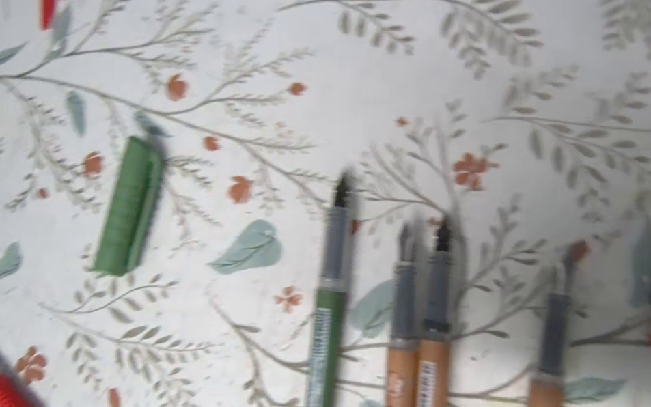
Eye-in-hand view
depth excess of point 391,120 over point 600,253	1.3 in
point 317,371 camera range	6.7 in
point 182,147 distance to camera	8.6 in
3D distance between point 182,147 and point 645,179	7.4 in
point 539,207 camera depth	6.5 in
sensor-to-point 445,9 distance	7.5 in
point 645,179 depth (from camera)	6.2 in
